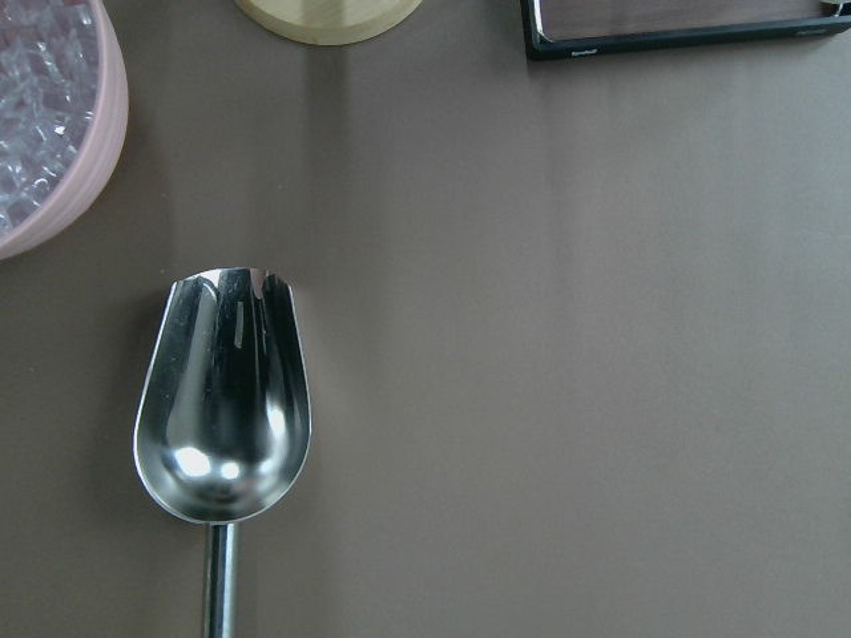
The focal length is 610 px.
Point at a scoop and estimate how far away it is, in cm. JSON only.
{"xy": [222, 422], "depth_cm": 35.7}
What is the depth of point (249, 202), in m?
0.38
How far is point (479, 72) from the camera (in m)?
0.39
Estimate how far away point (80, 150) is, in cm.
28.9
